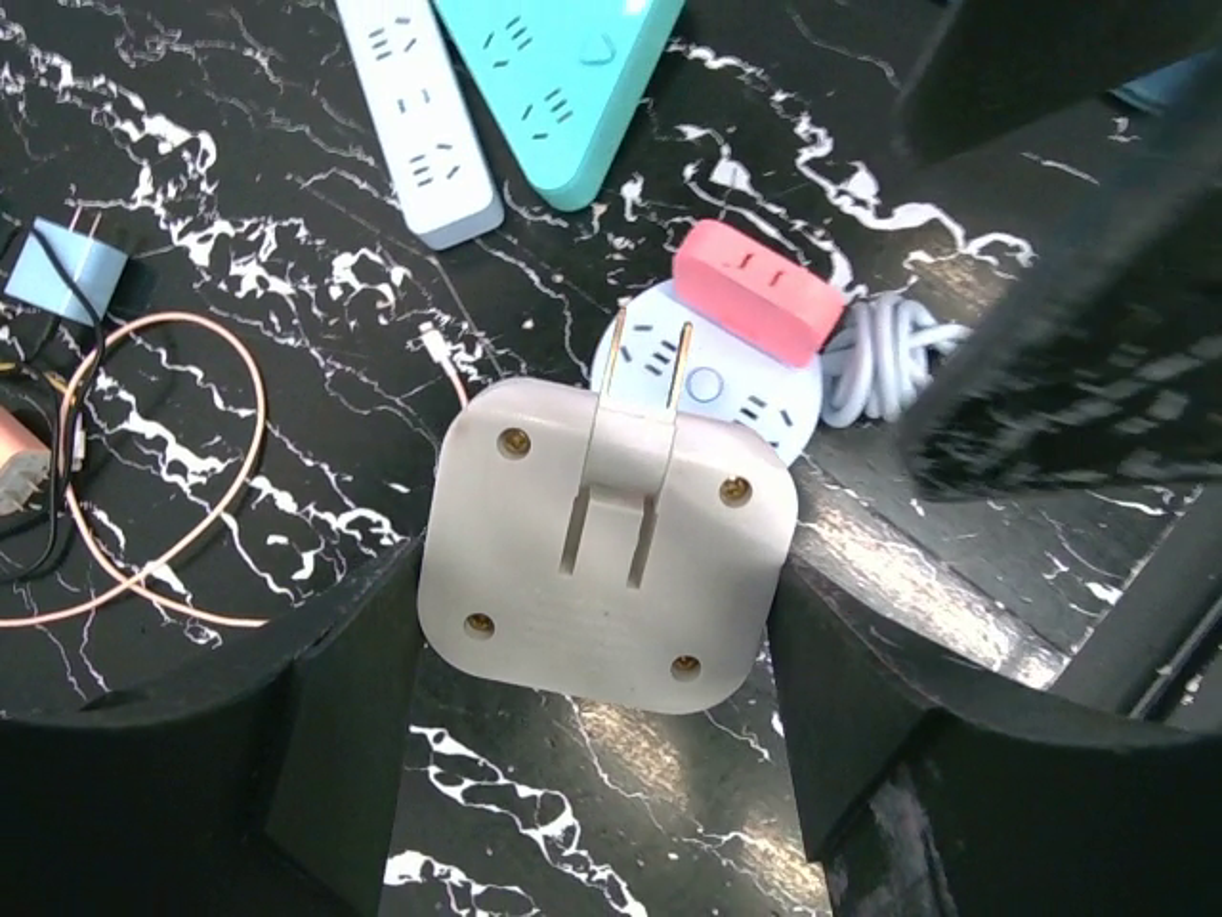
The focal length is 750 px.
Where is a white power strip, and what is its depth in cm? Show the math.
Position in the image: (421, 104)
Endpoints: (377, 129), (462, 99)
Size in the image = √((462 - 377)² + (129 - 99)²) = 90 px
Actual size ≈ 4.4 cm
Depth = focal length × actual size / size in the image = 750 × 4.4 / 90 = 36.7 cm
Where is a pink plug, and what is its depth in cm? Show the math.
Position in the image: (764, 291)
Endpoints: (678, 247), (827, 336)
Size in the image = √((827 - 678)² + (336 - 247)²) = 174 px
Actual size ≈ 6.4 cm
Depth = focal length × actual size / size in the image = 750 × 6.4 / 174 = 27.6 cm
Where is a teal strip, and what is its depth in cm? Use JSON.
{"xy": [554, 77], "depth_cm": 33.8}
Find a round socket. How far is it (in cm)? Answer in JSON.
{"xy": [713, 383], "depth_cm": 32.3}
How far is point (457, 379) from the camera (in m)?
0.366
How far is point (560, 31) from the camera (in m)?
0.337
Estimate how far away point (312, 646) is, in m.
0.090
